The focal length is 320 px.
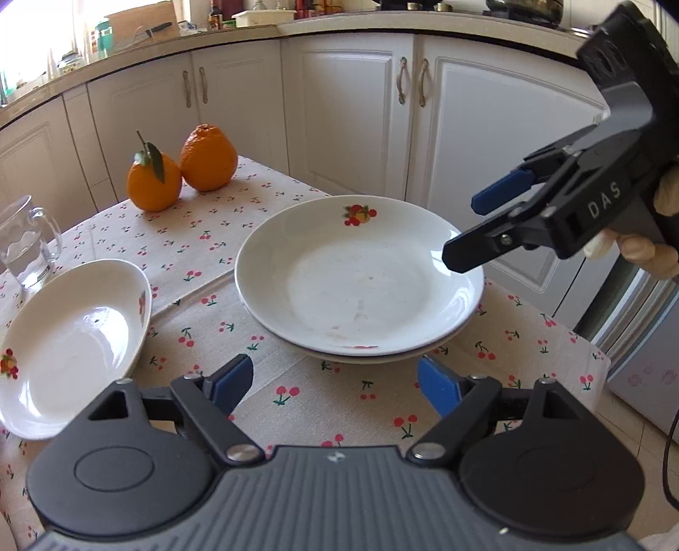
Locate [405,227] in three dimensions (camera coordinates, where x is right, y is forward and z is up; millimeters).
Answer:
(62, 275, 51)

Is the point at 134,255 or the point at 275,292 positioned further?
the point at 134,255

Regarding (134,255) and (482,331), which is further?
(134,255)

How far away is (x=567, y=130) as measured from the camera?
495 millimetres

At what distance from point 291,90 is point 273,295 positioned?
117.6cm

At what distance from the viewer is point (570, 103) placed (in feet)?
1.485

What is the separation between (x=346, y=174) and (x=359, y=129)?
0.664 ft

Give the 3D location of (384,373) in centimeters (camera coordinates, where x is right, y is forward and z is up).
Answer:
(3.1, 19.5, -5.6)

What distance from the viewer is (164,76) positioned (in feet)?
2.520

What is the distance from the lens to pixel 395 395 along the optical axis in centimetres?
18.3

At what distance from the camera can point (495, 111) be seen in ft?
1.990

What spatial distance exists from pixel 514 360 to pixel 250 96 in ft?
4.081

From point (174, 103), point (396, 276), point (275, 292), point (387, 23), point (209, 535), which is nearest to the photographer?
point (209, 535)

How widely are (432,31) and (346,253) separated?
73.0cm

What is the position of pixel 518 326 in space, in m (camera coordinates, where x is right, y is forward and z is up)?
(0.144, 0.218, -0.033)

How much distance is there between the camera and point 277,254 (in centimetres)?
25.1

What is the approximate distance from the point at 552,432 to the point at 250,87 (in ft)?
4.278

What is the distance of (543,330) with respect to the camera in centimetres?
21.3

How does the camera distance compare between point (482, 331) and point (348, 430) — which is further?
point (482, 331)

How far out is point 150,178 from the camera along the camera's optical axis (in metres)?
0.321

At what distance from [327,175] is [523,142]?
30.79 inches

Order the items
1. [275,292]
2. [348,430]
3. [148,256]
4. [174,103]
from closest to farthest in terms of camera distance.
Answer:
[348,430], [275,292], [148,256], [174,103]

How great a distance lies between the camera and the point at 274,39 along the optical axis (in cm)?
93.8
